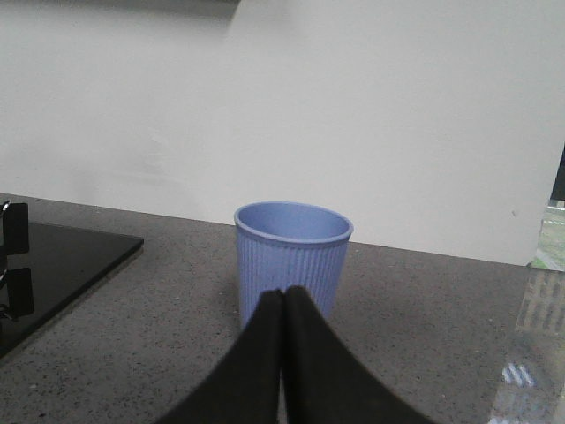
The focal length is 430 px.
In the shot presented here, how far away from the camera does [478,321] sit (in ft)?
1.331

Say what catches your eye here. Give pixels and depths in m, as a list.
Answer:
- pale blue ribbed cup [291, 261]: 0.261 m

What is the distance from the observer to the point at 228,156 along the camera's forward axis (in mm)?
568

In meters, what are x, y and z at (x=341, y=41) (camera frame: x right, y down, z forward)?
(0.066, -0.190, 0.515)

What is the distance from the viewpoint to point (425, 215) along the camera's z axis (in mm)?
558

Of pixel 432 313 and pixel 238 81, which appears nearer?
pixel 432 313

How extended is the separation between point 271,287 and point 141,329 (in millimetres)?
132

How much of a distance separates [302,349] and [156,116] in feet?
1.754

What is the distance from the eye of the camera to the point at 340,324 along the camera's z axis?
37.4cm

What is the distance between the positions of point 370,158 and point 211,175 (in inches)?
8.25

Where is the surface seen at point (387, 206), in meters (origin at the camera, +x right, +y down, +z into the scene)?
(0.133, 0.004, 0.561)

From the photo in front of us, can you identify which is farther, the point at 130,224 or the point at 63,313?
the point at 130,224

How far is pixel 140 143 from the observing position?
576mm

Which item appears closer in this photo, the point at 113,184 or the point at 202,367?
the point at 202,367

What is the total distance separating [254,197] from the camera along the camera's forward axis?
58.0 centimetres

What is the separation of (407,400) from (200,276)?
0.746ft

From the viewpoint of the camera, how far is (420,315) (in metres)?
0.404

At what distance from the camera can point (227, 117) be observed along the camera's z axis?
555mm
